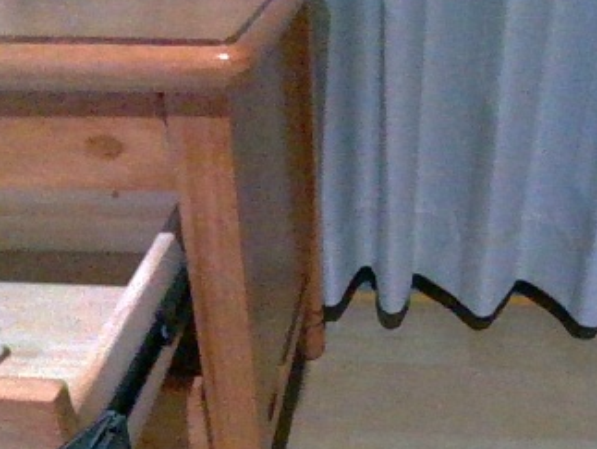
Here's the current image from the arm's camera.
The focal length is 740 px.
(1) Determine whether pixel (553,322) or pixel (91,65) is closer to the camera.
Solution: Pixel (91,65)
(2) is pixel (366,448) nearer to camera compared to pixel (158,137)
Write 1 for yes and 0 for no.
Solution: 0
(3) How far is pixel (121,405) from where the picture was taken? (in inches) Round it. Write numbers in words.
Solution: Sixteen inches
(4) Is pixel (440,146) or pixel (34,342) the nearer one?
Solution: Pixel (34,342)
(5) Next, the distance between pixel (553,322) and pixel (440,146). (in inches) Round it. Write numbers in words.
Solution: Thirteen inches
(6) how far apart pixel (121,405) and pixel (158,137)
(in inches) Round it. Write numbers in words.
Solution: Six inches
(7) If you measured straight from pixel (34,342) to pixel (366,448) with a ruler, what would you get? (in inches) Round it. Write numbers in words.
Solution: Seventeen inches
